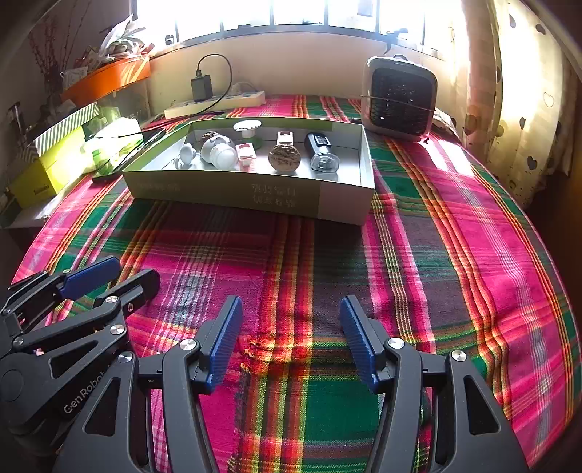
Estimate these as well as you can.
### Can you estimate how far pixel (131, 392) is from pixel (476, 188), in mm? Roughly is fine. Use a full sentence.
The distance separating pixel (476, 188) and pixel (131, 392) is roughly 374 mm.

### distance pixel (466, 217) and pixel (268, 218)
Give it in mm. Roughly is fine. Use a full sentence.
In the real scene, pixel (466, 217) and pixel (268, 218) are separated by 202 mm, point to point.

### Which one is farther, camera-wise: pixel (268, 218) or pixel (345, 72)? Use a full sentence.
Ranking pixel (268, 218) and pixel (345, 72) by depth, the farther comes out as pixel (345, 72).

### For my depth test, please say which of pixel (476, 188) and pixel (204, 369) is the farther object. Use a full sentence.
Comparing pixel (204, 369) and pixel (476, 188), the more distant object is pixel (476, 188).

